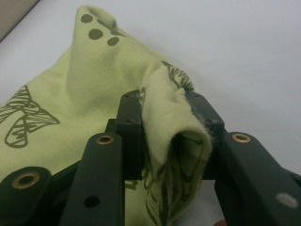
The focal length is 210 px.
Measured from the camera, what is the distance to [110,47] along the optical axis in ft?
0.435

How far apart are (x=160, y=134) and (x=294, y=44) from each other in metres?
0.101

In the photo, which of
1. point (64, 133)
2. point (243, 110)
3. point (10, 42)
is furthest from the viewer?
point (10, 42)

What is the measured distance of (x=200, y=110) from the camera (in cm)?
8.5

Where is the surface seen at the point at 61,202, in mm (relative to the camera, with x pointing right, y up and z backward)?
(-27, -27, -61)

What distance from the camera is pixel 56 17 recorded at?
25.1cm

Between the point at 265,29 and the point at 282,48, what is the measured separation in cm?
1.9

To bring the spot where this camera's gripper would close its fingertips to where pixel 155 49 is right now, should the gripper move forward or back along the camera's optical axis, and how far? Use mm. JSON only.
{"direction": "forward", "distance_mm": 42}

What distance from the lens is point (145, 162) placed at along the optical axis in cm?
8.2

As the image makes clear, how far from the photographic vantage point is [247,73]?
11.8cm

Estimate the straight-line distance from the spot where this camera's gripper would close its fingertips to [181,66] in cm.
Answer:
4.8

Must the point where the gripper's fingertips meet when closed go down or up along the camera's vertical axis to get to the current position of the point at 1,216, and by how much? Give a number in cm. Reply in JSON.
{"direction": "down", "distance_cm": 1.7}

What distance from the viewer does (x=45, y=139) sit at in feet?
0.431

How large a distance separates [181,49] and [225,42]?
29 mm

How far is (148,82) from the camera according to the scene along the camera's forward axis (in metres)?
0.102

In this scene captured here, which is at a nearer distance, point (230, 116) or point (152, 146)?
point (152, 146)

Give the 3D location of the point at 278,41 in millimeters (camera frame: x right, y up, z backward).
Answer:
(76, 42, -122)

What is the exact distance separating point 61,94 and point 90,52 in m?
0.044

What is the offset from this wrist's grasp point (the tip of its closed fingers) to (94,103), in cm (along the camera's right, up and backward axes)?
(-4.3, 1.2, -2.0)

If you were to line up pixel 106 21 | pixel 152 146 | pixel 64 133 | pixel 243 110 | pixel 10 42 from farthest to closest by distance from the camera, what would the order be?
pixel 10 42, pixel 106 21, pixel 64 133, pixel 243 110, pixel 152 146

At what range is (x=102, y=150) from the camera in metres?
0.067

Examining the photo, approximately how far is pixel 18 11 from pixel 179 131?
321 millimetres

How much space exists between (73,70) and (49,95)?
3.9 centimetres

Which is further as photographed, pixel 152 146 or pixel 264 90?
pixel 264 90

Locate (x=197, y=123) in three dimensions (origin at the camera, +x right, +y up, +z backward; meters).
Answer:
(0.016, -0.004, -0.071)

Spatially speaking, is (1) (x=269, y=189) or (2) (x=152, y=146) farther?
(2) (x=152, y=146)

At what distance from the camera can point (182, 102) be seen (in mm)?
87
